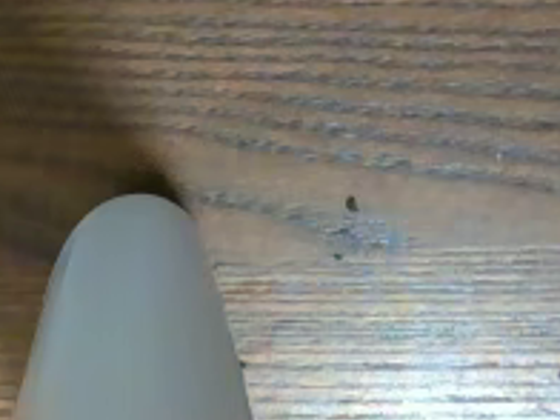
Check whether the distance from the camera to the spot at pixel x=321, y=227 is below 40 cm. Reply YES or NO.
YES.

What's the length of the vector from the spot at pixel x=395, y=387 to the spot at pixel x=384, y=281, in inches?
Just about 0.8 in.

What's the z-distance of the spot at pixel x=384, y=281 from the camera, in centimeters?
Around 16.5 cm.

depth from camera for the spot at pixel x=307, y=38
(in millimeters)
Roughly 152 mm from the viewpoint.

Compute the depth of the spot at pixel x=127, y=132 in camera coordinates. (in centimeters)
I'd estimate 15.1 cm.

